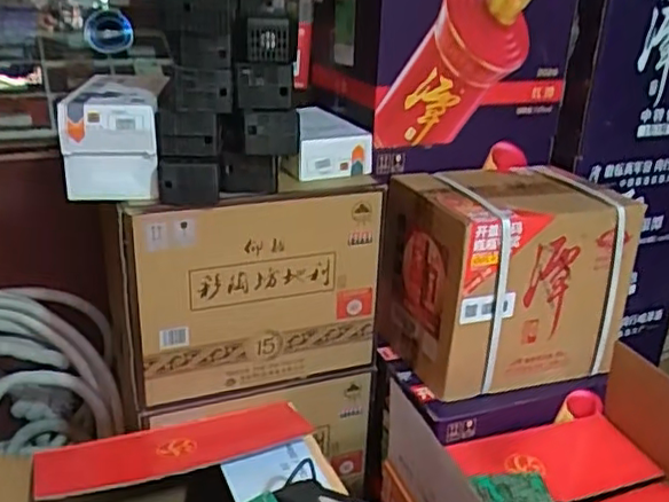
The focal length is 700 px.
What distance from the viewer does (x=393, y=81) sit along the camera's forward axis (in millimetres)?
1072

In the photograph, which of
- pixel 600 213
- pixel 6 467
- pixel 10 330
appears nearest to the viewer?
pixel 6 467

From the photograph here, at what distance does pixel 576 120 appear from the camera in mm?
1178

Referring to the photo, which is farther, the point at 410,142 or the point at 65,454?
the point at 410,142

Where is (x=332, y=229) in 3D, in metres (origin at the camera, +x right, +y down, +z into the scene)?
(-0.003, -0.031, 1.032)

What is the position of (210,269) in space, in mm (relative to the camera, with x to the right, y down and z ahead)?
(-175, 27, 980)

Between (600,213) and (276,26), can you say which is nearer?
(276,26)

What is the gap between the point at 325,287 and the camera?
3.501 feet

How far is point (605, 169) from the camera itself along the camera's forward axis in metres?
1.211

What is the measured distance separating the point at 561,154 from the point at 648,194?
208 mm

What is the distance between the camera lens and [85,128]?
856 millimetres

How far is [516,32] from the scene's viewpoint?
1.115 meters

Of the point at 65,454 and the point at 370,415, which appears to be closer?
the point at 65,454

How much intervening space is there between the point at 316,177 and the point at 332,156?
40mm

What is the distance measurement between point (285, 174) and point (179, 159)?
178mm

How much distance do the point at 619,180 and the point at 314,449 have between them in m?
0.716

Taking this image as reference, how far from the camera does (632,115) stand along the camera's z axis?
1.191m

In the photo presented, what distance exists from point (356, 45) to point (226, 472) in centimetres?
68.7

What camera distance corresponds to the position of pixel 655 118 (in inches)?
47.51

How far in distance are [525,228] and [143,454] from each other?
2.012ft

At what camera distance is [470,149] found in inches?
45.79

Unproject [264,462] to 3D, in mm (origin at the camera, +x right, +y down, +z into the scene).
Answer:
(-100, 299, 986)

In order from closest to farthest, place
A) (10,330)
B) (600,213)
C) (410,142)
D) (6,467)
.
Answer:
(6,467) < (600,213) < (410,142) < (10,330)
